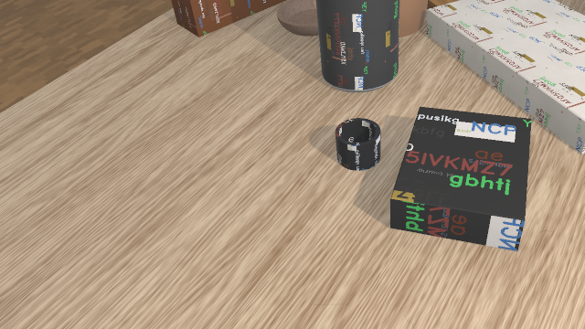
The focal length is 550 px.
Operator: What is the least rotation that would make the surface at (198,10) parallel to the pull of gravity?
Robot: Around 0°
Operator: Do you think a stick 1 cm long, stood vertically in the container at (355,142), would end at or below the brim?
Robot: Yes
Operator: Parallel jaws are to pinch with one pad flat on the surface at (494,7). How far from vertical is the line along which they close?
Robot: Around 0°
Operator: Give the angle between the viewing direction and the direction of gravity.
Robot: Around 50°
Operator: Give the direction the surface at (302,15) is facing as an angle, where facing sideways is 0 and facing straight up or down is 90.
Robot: Around 89°
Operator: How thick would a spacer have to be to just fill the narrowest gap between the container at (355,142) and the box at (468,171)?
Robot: Around 2 cm
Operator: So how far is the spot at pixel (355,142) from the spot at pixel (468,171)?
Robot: Around 9 cm
